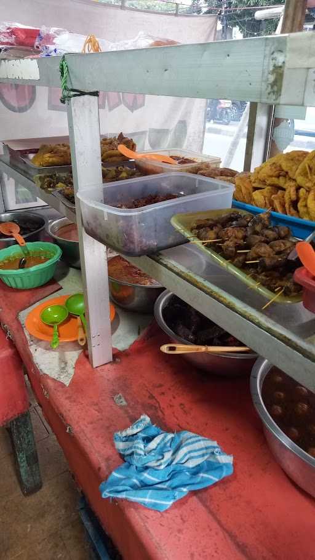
- how far away is the blue striped cloth seen at (163,465) from the camera in this shot
- From the viewpoint of this photo, the blue striped cloth seen at (163,465) is 848 mm away.
- how far away is the stainless steel bowl seen at (205,359) from the camera in this shot
- From the viewpoint of this photo, the stainless steel bowl seen at (205,359) is 1019 mm away.
- how far away is the clear plastic container seen at (151,216) from the camera in this shot
- From the viewpoint of this photo, the clear plastic container seen at (151,216) is 865 mm away.
- how far away is the plastic ladle seen at (200,349) from the camera in this shot
- From the viewpoint of this photo, the plastic ladle seen at (200,349) is 964 mm away.
- how far away is pixel (208,405) from the camera in this shot
- From the viewpoint of this photo, pixel (208,405) is 1021 mm away.
- how far away is pixel (93,168) from the camera in this shot
- From the viewpoint of this photo, pixel (93,168) is 934 mm away.
- Camera-to-pixel (175,62) range?
- Relative to the camera, pixel (175,62) sits at a depth of 632 mm.
